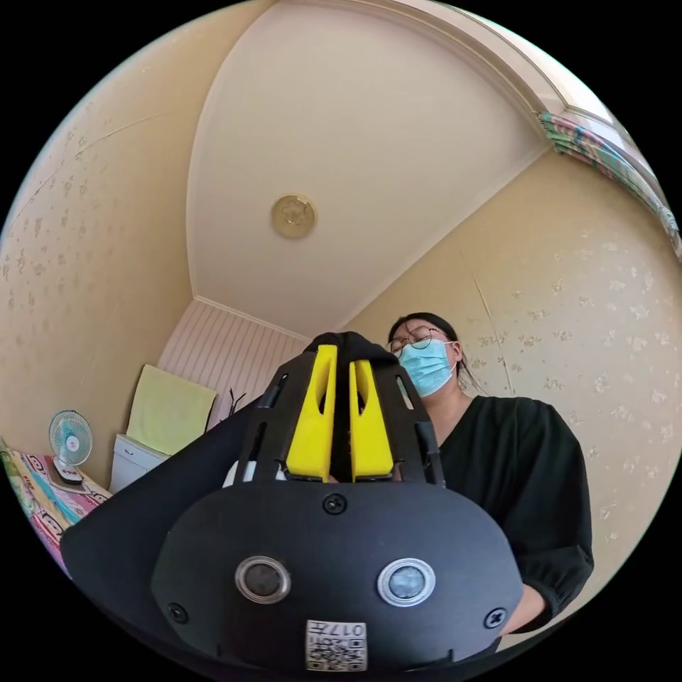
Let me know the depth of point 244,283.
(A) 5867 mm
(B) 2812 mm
B
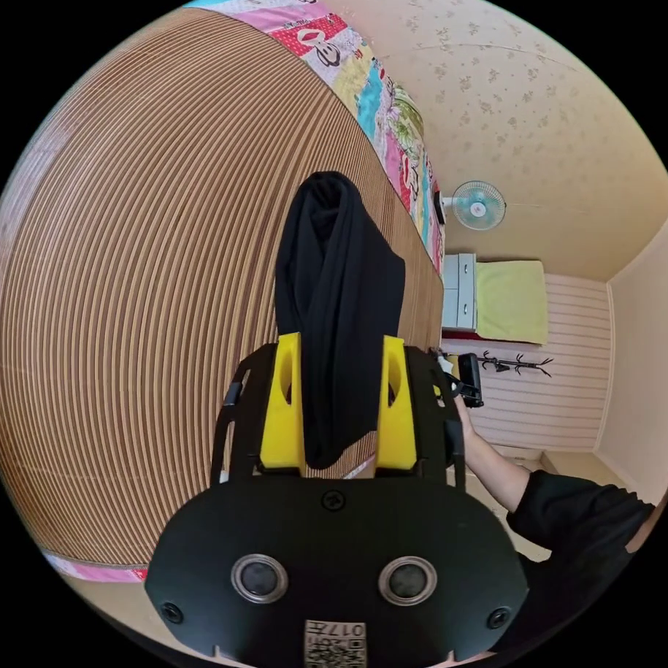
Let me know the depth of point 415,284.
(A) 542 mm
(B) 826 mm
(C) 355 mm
B
